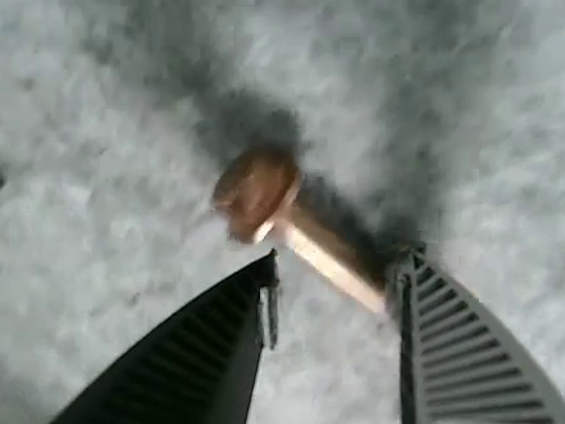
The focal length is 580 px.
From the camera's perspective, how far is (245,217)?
108mm

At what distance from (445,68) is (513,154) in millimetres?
21

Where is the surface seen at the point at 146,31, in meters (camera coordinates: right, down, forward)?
(-0.023, -0.031, 0.099)

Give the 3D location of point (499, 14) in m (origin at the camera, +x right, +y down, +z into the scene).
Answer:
(0.034, -0.031, 0.088)

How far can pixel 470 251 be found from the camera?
11.4cm

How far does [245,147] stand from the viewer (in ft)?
0.358

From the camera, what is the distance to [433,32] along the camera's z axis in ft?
0.299

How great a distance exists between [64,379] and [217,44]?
0.105 metres

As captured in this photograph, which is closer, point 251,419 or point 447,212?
point 447,212

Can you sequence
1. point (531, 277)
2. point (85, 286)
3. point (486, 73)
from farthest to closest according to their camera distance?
point (85, 286) → point (531, 277) → point (486, 73)

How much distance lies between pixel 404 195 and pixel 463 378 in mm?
35

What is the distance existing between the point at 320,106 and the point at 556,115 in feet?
0.131

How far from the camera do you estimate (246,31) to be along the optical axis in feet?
0.314

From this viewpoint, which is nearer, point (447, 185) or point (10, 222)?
point (447, 185)

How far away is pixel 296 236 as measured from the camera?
0.115 m

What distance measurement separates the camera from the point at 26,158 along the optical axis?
0.388 ft

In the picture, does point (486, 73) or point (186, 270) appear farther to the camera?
point (186, 270)

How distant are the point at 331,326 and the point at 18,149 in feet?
0.250

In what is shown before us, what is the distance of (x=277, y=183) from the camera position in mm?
107

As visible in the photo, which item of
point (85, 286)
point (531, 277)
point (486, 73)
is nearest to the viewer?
point (486, 73)

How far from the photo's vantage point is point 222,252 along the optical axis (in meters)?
0.125

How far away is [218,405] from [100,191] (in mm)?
51

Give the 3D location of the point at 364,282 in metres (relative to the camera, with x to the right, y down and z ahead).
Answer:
(0.017, 0.015, 0.122)
